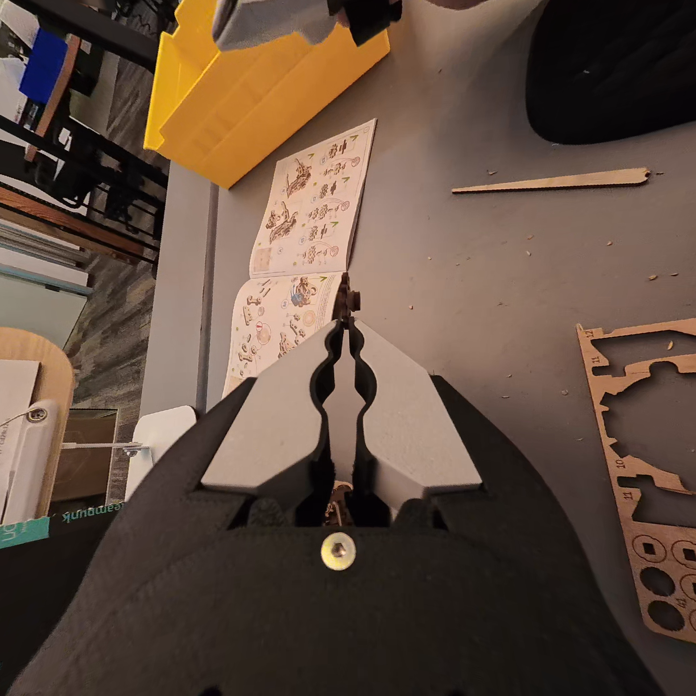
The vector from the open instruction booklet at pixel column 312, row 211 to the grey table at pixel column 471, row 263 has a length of eighteen centimetres.
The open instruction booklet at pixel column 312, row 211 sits thirty centimetres from the camera.
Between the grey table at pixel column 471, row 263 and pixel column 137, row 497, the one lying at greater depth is the grey table at pixel column 471, row 263.
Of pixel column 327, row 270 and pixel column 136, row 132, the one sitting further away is pixel column 136, row 132.
